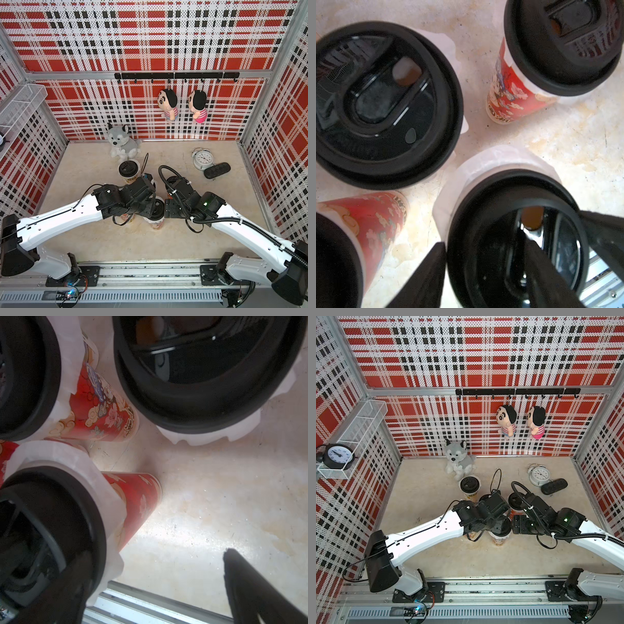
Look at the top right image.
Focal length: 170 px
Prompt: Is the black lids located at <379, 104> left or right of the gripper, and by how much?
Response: left: 5.4 cm

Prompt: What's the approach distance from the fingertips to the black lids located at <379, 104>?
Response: 2.8 cm

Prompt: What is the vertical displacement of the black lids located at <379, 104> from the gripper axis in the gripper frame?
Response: up: 6.8 cm

